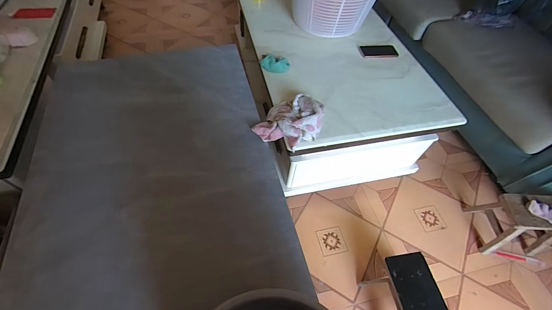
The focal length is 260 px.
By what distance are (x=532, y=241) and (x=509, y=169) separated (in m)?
0.344

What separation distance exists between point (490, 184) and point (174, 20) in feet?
8.403

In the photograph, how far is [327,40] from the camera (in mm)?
1261

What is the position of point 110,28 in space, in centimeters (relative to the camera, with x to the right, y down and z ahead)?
(-134.7, -103.1, 205.8)

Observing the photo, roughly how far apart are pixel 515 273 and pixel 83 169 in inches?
70.58

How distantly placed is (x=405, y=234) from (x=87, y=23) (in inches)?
91.44

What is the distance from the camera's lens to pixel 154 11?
7.483 feet

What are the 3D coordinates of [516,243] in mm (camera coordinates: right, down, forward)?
(1125, 418, 1258)

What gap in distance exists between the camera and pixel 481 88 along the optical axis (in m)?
1.422

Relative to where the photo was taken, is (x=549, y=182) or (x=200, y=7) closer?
(x=549, y=182)

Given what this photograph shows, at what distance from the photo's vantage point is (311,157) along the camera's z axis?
3.369ft

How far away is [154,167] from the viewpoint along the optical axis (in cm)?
81.3

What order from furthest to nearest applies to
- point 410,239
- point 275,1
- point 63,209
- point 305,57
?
1. point 275,1
2. point 410,239
3. point 305,57
4. point 63,209

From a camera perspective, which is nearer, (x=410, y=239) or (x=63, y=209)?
(x=63, y=209)

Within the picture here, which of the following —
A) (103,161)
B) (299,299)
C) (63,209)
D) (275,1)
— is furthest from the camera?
(275,1)

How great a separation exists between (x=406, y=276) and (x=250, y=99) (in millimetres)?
849

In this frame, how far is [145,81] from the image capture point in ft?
3.317

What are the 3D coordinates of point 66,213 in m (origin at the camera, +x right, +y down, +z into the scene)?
(-0.605, 0.170, 0.718)

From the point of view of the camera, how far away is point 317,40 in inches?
49.83

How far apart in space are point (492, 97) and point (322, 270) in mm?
1221

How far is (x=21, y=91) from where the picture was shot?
37.47 inches

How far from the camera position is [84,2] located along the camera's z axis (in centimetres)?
173.5
